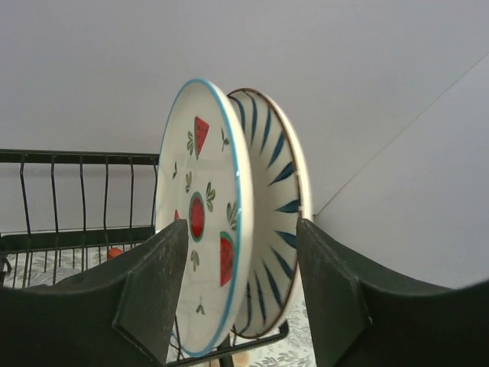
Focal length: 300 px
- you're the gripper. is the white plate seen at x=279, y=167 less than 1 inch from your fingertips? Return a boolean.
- false
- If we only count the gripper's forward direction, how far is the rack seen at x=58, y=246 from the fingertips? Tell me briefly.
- The rack seen at x=58, y=246: 4.8 inches.
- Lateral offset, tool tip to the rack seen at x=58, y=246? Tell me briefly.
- Just about 10.3 inches left.
